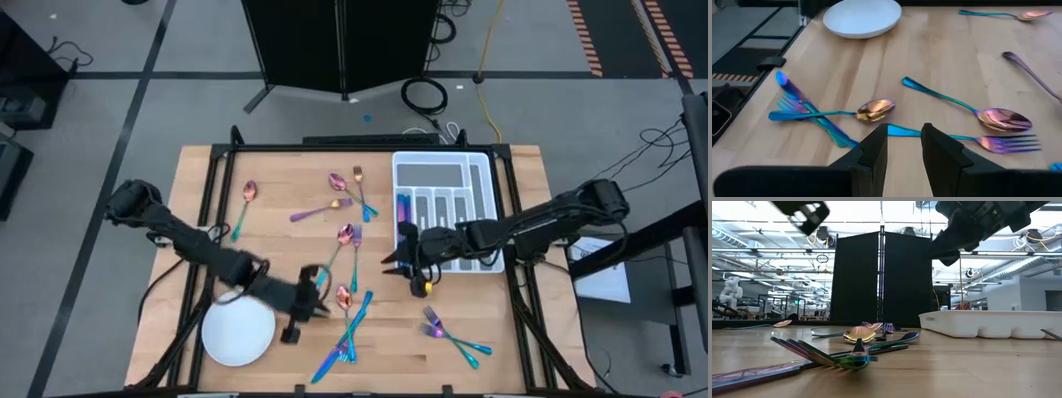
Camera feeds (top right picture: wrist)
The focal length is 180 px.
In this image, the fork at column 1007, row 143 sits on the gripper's right.
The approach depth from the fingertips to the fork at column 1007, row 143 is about 10.7 centimetres.
